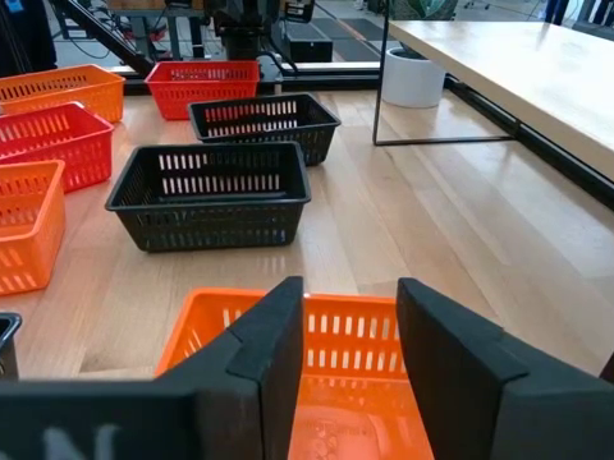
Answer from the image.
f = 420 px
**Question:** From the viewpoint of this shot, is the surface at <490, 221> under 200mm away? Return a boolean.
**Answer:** false

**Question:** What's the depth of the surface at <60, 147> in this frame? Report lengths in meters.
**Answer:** 0.420m

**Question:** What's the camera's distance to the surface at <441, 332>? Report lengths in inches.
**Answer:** 3.1in

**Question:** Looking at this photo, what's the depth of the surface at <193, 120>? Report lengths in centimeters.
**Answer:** 47.9cm

